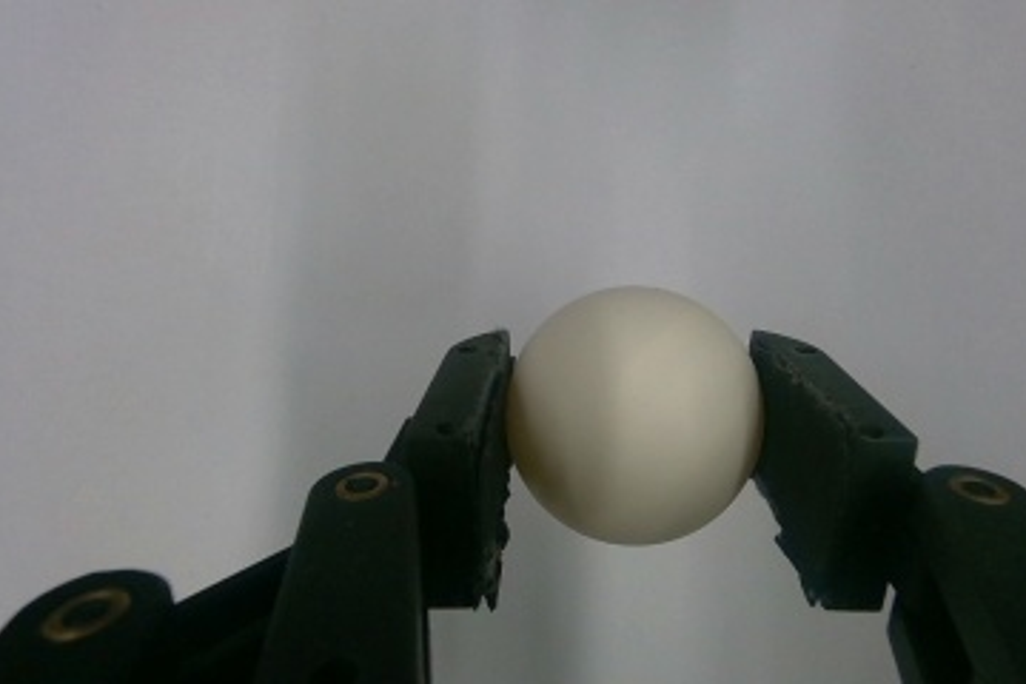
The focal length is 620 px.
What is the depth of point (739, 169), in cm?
21.1
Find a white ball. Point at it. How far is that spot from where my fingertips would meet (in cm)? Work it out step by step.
Where the fingertips would meet: at (631, 377), depth ≈ 11.2 cm
White ball: at (631, 420), depth ≈ 7.1 cm
Ahead = object depth − fingertip depth = 7.1 − 11.2 = -4.1 cm
Right of the fingertips ≈ -0.4 cm
Down from the fingertips ≈ 0.2 cm
Straight-line distance = √(ahead² + right² + down²) = √((-4.1)² + (-0.4)² + 0.2²) = 4.1 cm
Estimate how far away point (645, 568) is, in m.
0.20
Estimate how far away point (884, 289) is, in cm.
20.1
